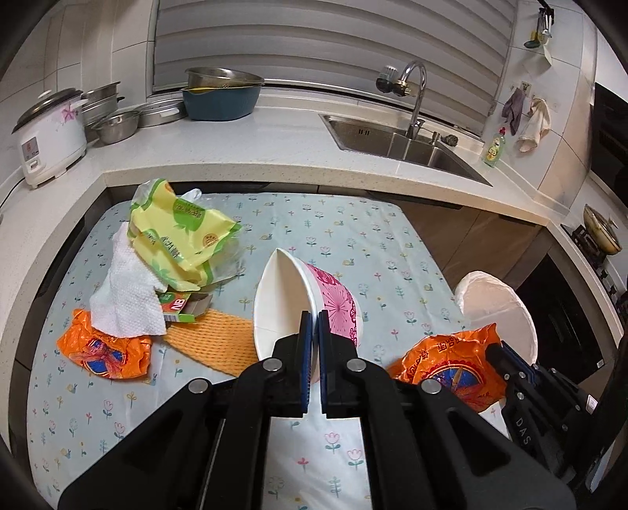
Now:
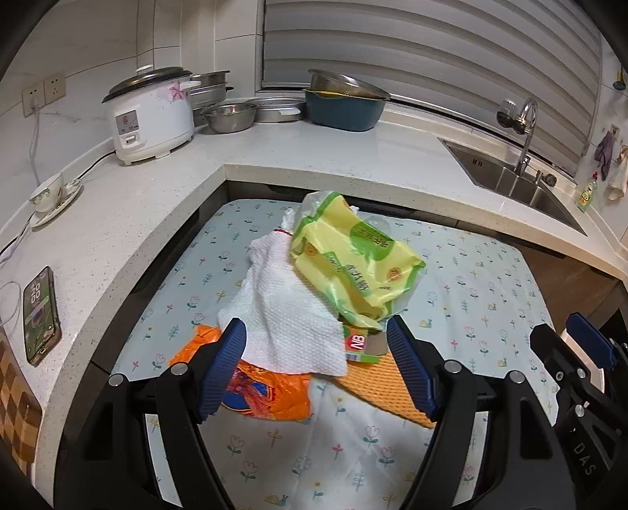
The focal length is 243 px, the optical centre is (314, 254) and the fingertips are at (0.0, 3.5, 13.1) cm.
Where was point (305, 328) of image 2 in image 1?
[132, 295]
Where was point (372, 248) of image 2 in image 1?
[191, 221]
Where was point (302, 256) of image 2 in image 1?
[137, 238]
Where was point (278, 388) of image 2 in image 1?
[128, 353]
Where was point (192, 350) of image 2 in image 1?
[72, 332]
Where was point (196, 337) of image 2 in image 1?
[73, 320]
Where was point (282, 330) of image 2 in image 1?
[119, 300]
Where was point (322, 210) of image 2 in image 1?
[151, 196]
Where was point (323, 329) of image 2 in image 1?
[142, 293]
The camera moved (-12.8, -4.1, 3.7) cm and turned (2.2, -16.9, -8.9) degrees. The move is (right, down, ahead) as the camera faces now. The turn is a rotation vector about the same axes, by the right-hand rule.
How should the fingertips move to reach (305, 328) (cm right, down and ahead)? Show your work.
Same point in image 1: (132, 295)
Lens distortion: too large to triangulate
Estimated depth: about 21.8 cm
Right of the camera: about -0.8 cm
Down from the camera: about 6.9 cm
From the fingertips = (right, down, depth) - fingertips = (-0.8, 6.9, 21.8) - (0.0, 3.5, 13.1) = (-0.8, 3.4, 8.7) cm
Between the fingers? no
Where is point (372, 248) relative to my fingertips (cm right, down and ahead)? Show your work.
Same point in image 1: (191, 221)
Lens distortion: too large to triangulate
Estimated depth: about 27.2 cm
Right of the camera = (x - centre x) * depth / focal length = (372 - 314) * 27.2 / 243 = 6.5 cm
Down from the camera = (y - centre y) * depth / focal length = (248 - 254) * 27.2 / 243 = -0.7 cm
From the fingertips = (right, down, depth) - fingertips = (6.5, -0.7, 27.2) - (0.0, 3.5, 13.1) = (6.5, -4.2, 14.1) cm
Between the fingers? no
